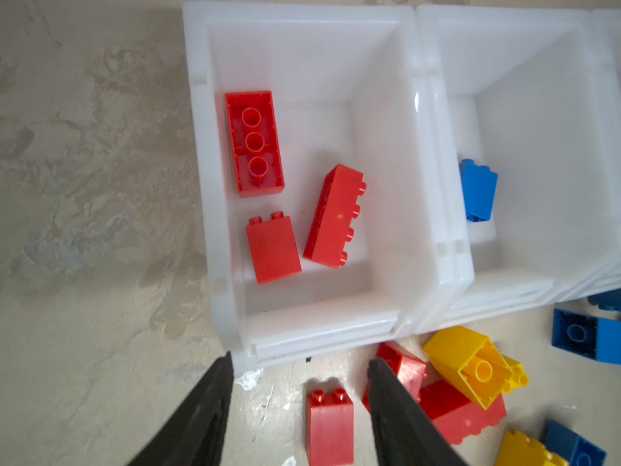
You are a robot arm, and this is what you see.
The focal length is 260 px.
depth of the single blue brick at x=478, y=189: 21 cm
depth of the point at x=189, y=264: 18 cm
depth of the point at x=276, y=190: 18 cm
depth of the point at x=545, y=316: 24 cm
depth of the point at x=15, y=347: 16 cm
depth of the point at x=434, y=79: 14 cm
